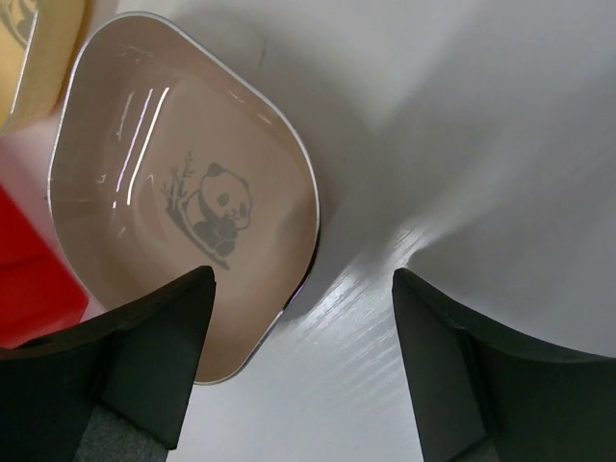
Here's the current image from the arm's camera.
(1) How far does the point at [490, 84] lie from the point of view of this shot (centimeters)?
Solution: About 12.8 cm
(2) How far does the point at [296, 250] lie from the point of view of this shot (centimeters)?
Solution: About 17.5 cm
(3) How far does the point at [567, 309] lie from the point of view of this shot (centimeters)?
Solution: About 13.2 cm
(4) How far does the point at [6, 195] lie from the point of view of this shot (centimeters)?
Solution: About 28.0 cm
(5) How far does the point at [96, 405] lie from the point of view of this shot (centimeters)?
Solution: About 7.2 cm
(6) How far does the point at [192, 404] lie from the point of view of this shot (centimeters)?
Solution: About 23.5 cm
